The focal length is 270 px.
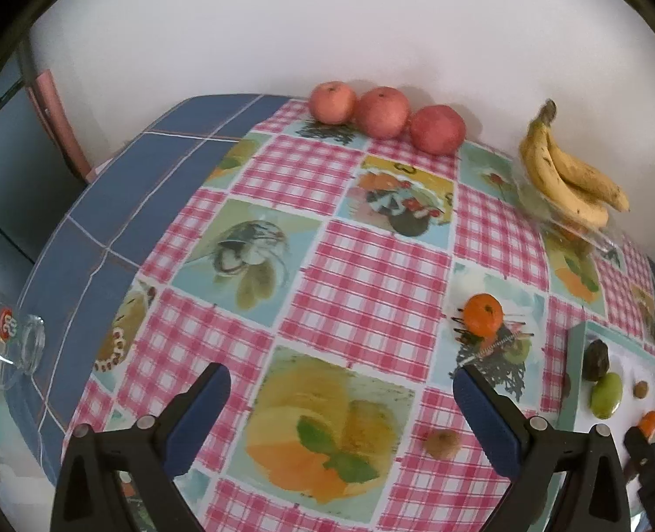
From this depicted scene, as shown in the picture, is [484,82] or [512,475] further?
[484,82]

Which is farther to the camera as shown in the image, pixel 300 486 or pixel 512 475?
pixel 300 486

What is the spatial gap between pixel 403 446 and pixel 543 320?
0.19 meters

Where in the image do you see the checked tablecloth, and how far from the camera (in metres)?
(370, 279), 0.229 metres

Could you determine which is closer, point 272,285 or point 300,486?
point 300,486

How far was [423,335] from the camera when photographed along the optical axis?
204mm

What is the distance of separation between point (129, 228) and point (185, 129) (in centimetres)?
22.5

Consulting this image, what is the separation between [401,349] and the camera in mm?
198

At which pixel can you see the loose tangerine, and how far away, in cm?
[483,313], 18.5 cm

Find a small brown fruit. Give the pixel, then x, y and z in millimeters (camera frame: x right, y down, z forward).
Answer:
(441, 444), at (78, 122, 144)

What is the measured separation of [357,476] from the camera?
0.15 m

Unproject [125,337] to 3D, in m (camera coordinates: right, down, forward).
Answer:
(-0.196, 0.064, 0.198)

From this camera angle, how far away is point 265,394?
180 mm

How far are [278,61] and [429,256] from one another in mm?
423

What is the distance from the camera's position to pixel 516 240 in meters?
0.25

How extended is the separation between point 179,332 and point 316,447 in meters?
0.15

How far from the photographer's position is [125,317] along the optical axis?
20.8cm

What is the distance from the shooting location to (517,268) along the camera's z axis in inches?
9.04

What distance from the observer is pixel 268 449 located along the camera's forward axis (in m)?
0.16

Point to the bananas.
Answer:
[567, 180]

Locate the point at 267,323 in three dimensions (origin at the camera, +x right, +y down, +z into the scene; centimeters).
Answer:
(-4.8, 4.6, 20.9)
